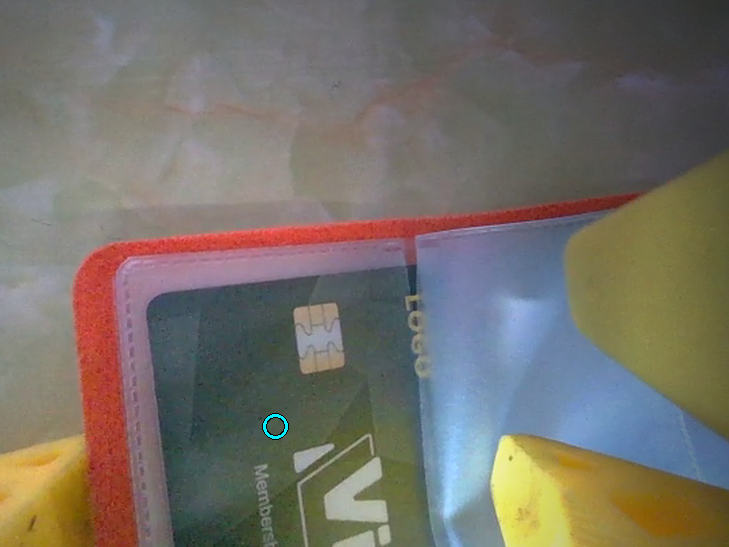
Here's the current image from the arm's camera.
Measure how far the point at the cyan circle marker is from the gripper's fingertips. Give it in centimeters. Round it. Roughly 1 centimeter
